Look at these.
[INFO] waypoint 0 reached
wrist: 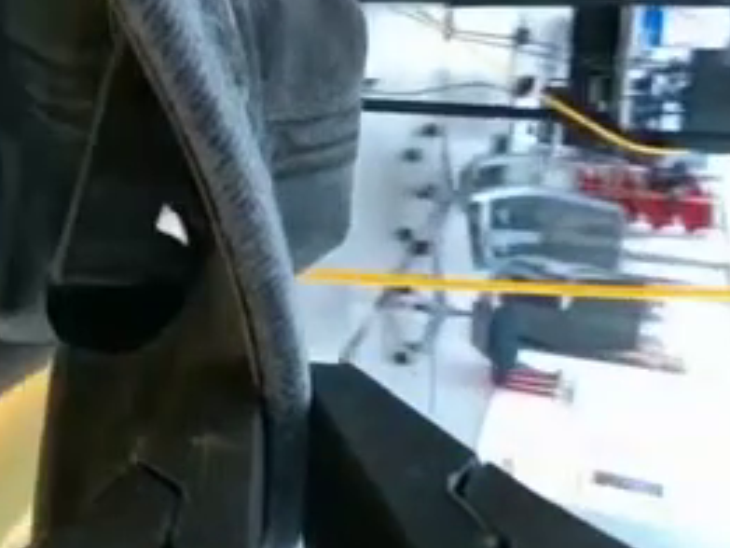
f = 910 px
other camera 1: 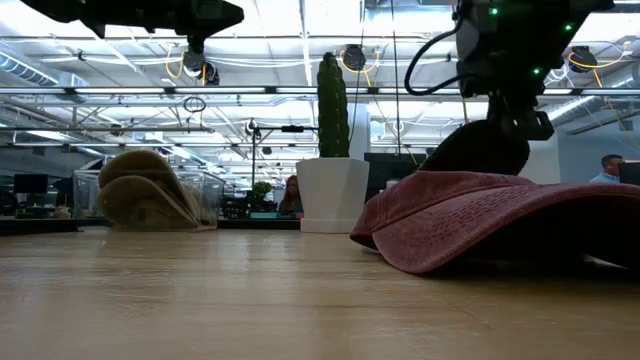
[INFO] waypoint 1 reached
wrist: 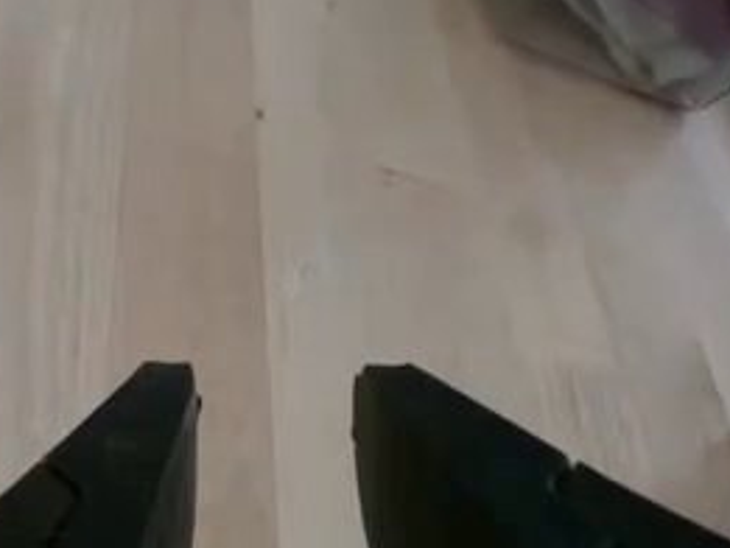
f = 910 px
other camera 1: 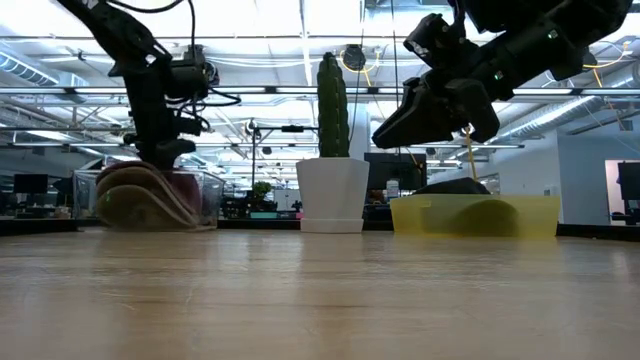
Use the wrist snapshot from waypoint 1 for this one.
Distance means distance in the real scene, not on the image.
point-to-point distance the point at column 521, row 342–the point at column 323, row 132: 100 mm
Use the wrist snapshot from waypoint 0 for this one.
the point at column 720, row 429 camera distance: 4313 mm
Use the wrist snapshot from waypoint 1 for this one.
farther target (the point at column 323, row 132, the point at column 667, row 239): the point at column 667, row 239
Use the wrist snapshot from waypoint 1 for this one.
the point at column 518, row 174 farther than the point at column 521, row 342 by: 57 mm
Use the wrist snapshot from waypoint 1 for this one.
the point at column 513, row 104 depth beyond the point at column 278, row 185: 108 mm
